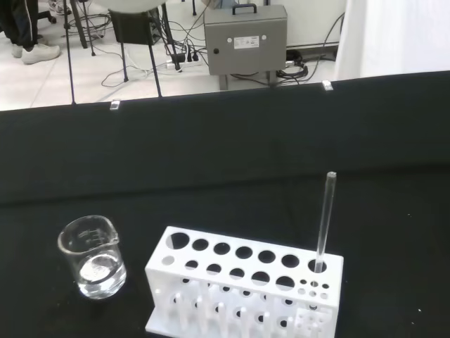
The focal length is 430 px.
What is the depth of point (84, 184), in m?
0.790
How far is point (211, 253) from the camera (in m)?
0.529
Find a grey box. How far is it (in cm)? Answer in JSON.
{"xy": [245, 39], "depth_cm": 235.9}
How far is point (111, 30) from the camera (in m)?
3.373
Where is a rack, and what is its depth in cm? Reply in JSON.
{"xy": [242, 289], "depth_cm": 48.9}
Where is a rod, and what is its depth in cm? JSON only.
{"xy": [324, 221], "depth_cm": 43.0}
